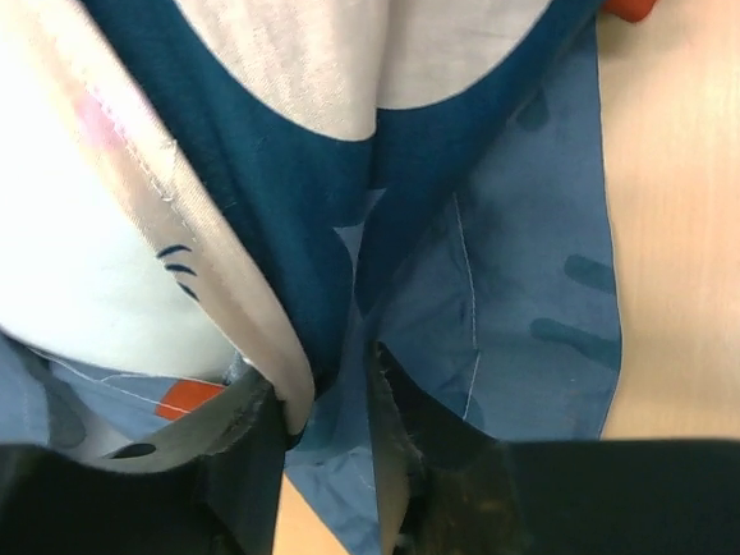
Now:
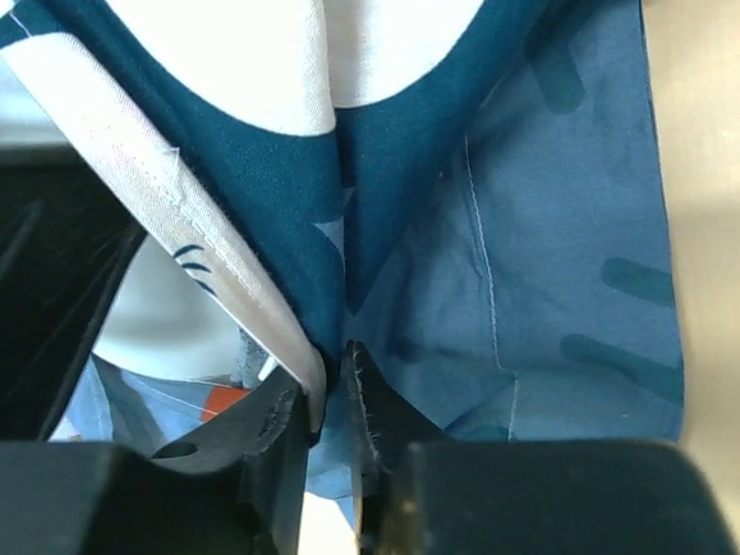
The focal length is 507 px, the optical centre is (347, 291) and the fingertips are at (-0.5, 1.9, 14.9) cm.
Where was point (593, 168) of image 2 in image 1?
[556, 180]
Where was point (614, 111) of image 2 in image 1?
[572, 134]
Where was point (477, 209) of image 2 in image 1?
[458, 210]
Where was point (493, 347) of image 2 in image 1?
[472, 328]
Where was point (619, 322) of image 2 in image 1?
[576, 307]
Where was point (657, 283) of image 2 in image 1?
[604, 275]
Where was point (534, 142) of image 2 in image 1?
[509, 155]
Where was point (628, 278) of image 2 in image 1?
[583, 271]
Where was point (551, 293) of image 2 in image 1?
[524, 284]
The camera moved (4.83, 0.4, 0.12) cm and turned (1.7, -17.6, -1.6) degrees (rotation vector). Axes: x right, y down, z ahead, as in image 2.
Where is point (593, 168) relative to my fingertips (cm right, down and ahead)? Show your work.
Same point in image 1: (556, 180)
Lens distortion: small
With the camera's turn undone = (556, 180) rotated by (-1.7, 17.6, 1.6) degrees = (774, 184)
Shift in x = 774 - 593 = 181 px
Pixels from centre = 774 - 347 = 427 px
Depth = (focal length · move right - pixels from centre · move ahead) / shift = (507 · 4.83 - 427 · 0.12) / 181 = (2448.81 - 51.24) / 181 = 2397.57 / 181 = 13.2 cm
Right of the camera = (x - centre x) · depth / focal length = (593 - 347) · 13.2 / 507 = 6.4 cm
Down from the camera = (y - centre y) · depth / focal length = (168 - 291) · 13.2 / 507 = -3.2 cm
From the fingertips = (right, down, depth) - fingertips = (6.4, -3.2, 13.2) - (-0.5, 1.9, 14.9) = (6.9, -5.1, -1.7) cm
Between the fingers? no
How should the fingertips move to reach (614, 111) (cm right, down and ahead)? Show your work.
Same point in image 1: (572, 134)
Lens distortion: small
With the camera's turn undone = (572, 134) rotated by (-1.7, 17.6, 1.6) degrees = (798, 128)
Shift in x = 798 - 614 = 184 px
Pixels from centre = 798 - 347 = 451 px
Depth = (focal length · move right - pixels from centre · move ahead) / shift = (507 · 4.83 - 451 · 0.12) / 184 = (2448.81 - 54.12) / 184 = 2394.69 / 184 = 13.0 cm
Right of the camera = (x - centre x) · depth / focal length = (614 - 347) · 13.0 / 507 = 6.8 cm
Down from the camera = (y - centre y) · depth / focal length = (111 - 291) · 13.0 / 507 = -4.6 cm
From the fingertips = (right, down, depth) - fingertips = (6.8, -4.6, 13.0) - (-0.5, 1.9, 14.9) = (7.3, -6.5, -1.9) cm
Between the fingers? no
